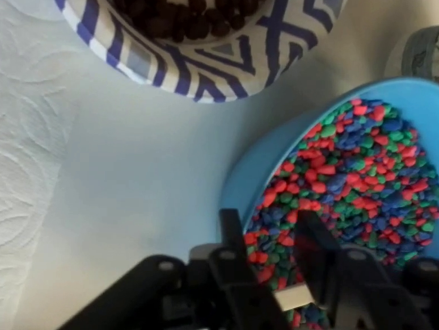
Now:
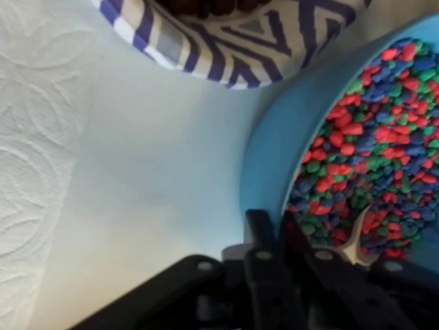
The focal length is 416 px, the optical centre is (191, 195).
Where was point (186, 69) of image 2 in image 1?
[155, 83]
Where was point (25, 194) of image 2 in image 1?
[15, 193]
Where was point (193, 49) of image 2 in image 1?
[161, 66]
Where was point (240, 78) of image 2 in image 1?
[205, 92]
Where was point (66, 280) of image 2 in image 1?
[51, 275]
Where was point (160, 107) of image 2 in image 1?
[140, 119]
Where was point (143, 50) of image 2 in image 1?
[116, 67]
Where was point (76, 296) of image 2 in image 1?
[61, 290]
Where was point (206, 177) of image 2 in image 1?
[185, 186]
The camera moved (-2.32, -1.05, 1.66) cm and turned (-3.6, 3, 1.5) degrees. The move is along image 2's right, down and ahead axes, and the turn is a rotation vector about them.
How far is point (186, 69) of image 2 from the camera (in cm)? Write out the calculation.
In image 1: (155, 83)
Lens distortion: small
Corrected for the turn = (155, 83) rotated by (3.6, -3, -1.5) degrees = (129, 55)
Shift in x = 129 - 186 = -57 px
Pixels from centre = 129 - 191 = -62 px
Depth = (focal length · move right - pixels from centre · move ahead) / shift = (416 · (-2.32) - (-62) · 1.66) / (-57) = (-965.12 - (-102.92)) / (-57) = -862.2 / (-57) = 15.1 cm
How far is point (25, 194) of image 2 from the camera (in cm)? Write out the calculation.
In image 1: (15, 193)
Lens distortion: small
Corrected for the turn = (15, 193) rotated by (3.6, -3, -1.5) degrees = (-12, 171)
Shift in x = -12 - 25 = -37 px
Pixels from centre = -12 - 191 = -203 px
Depth = (focal length · move right - pixels from centre · move ahead) / shift = (416 · (-2.32) - (-203) · 1.66) / (-37) = (-965.12 - (-336.98)) / (-37) = -628.14 / (-37) = 17.0 cm
